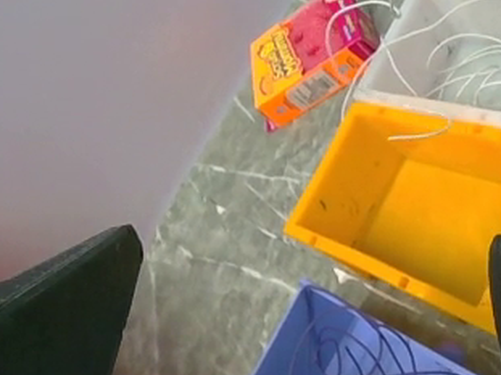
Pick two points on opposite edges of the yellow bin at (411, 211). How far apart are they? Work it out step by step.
True size ≈ 12.0 cm
Edges: (395, 285), (475, 125)
Size in pixels = sqrt((475 - 395)^2 + (285 - 125)^2) = 179 px
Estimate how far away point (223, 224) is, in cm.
66.3
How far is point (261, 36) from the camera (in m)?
0.710
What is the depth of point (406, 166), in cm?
54.7
